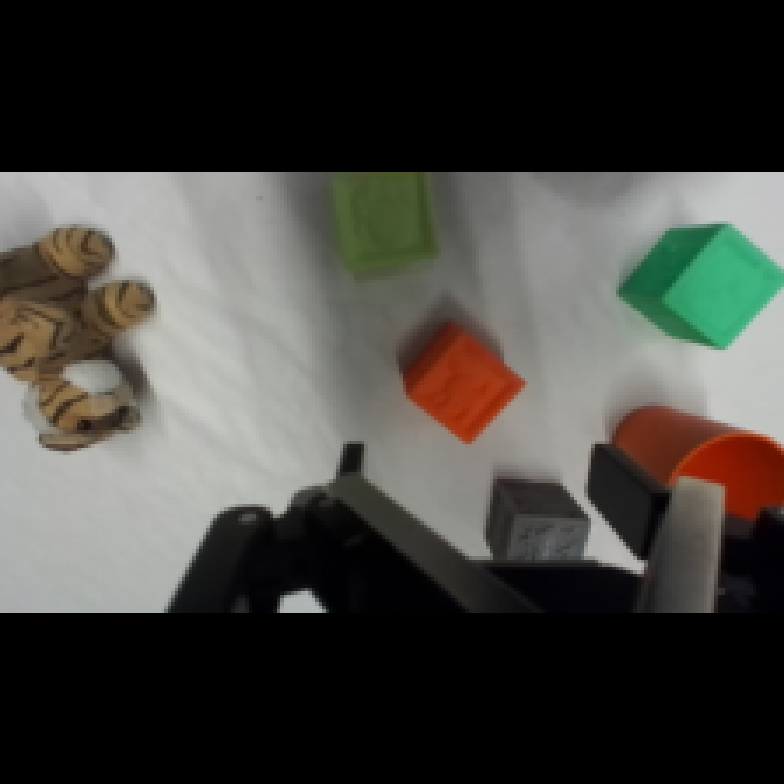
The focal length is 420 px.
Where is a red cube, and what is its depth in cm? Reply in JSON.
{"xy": [463, 379], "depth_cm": 26.5}
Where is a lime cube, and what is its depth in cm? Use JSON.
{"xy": [386, 222], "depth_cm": 23.9}
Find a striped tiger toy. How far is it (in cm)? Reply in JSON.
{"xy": [71, 334], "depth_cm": 23.4}
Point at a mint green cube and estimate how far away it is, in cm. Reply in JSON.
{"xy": [701, 285], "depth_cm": 25.2}
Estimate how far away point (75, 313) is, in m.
0.273
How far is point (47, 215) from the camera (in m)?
0.276
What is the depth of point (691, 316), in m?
0.256
